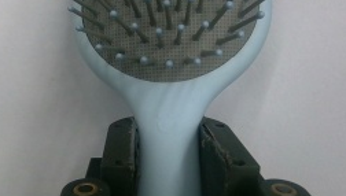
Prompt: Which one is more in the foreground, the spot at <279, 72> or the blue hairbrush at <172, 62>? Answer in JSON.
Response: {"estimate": "blue hairbrush at <172, 62>"}

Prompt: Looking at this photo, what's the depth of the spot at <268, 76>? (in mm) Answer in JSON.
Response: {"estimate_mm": 141}

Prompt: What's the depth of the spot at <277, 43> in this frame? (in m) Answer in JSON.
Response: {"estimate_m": 0.145}

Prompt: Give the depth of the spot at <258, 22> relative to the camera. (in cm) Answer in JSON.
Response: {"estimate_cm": 10.1}

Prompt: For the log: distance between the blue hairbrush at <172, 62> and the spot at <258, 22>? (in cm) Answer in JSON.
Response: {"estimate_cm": 3.0}

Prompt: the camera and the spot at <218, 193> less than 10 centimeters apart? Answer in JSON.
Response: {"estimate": true}

